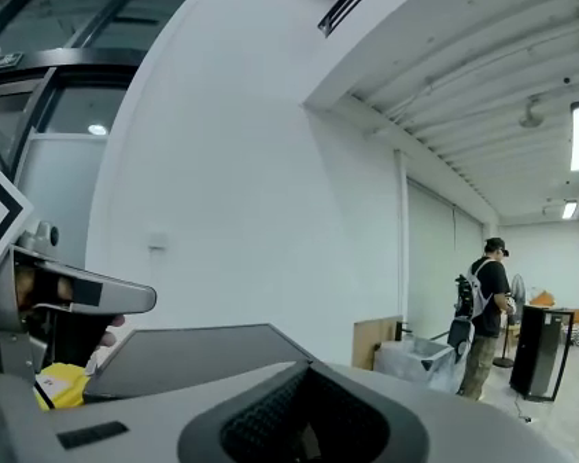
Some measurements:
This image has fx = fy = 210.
Distance from camera: which is greater, the spot at [469, 157] or the spot at [295, 249]? Use a full sentence. -> Between the spot at [469, 157] and the spot at [295, 249], the more distant from the lens is the spot at [469, 157].
Could you estimate how far the spot at [203, 165] is from the camera? Use a full sentence. -> From the viewpoint of this photo, the spot at [203, 165] is 1.21 m away.
Please tell me the depth of the spot at [172, 194] as seen from the camera. Use a full sentence. -> The range from the camera to the spot at [172, 194] is 1.11 m.
How far apart are the spot at [469, 157] and the spot at [295, 249] in real space, point to point? Use a full sentence. -> Between the spot at [469, 157] and the spot at [295, 249], the distance is 2.77 m.
